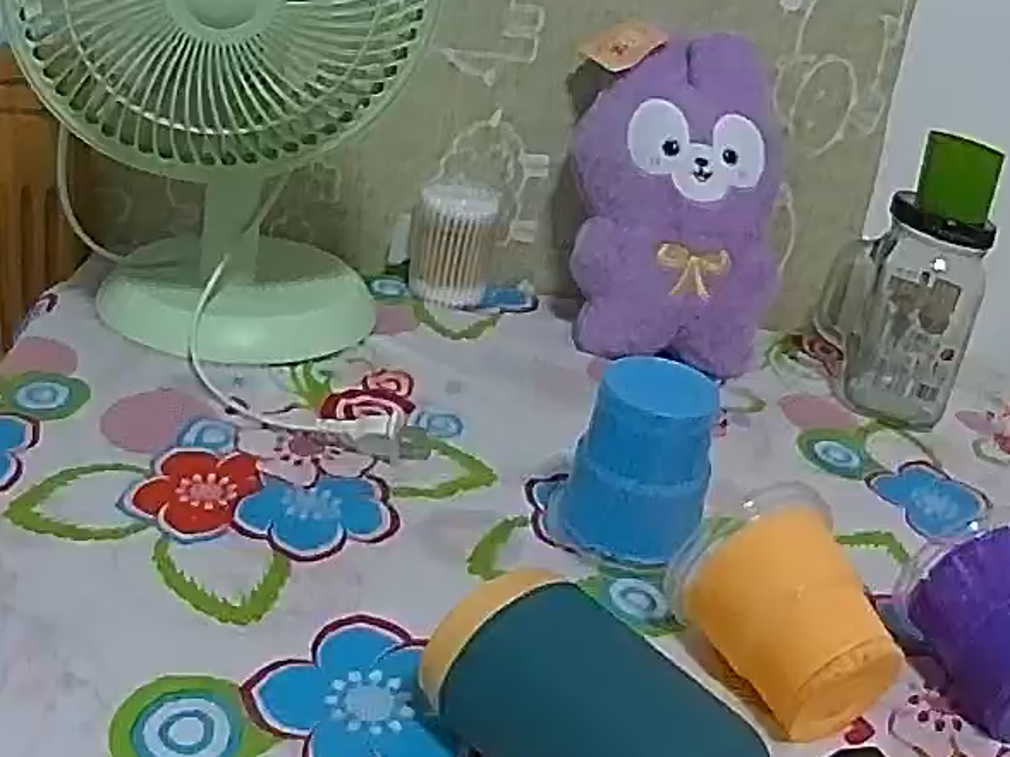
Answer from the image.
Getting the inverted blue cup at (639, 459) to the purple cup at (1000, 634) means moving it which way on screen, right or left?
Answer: Right
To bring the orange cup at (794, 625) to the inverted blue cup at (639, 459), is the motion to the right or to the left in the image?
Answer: Left
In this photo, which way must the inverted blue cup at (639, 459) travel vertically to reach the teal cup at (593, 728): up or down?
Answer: Down
